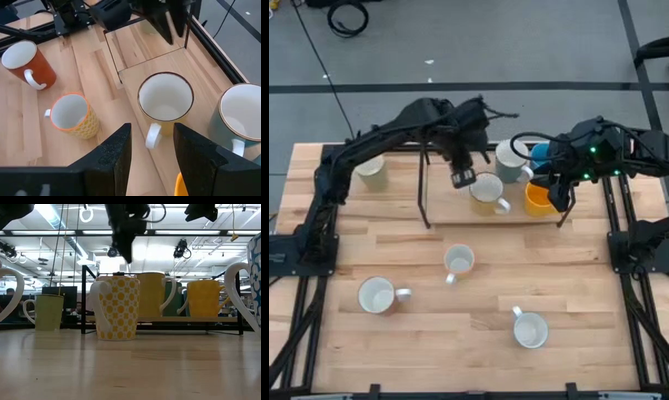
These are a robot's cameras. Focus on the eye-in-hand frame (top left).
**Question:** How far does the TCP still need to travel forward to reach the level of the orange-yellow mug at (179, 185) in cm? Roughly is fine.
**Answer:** About 10 cm.

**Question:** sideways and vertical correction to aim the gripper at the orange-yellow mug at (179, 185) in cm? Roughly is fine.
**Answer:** Right: 5 cm / down: 15 cm.

